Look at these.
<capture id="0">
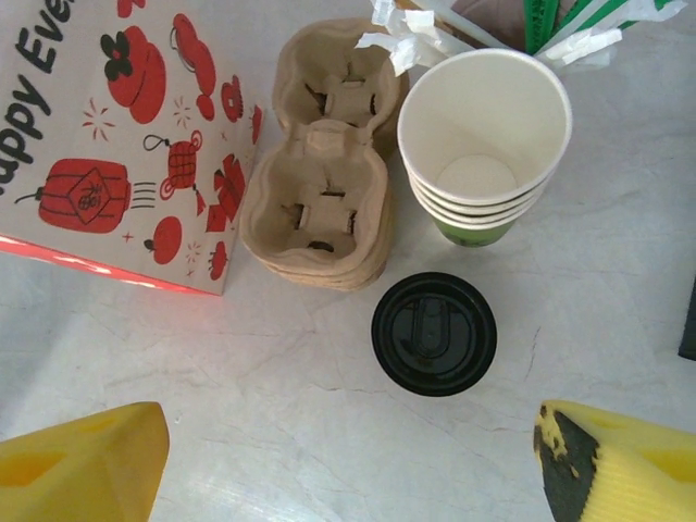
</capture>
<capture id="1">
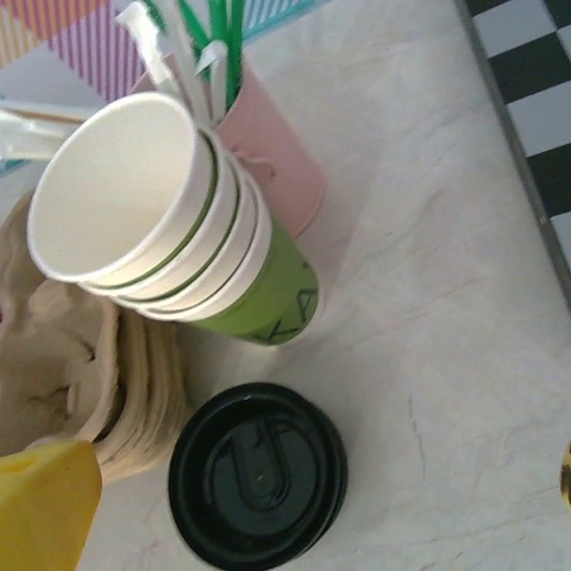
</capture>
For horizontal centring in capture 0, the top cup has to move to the left.
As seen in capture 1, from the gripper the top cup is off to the left.
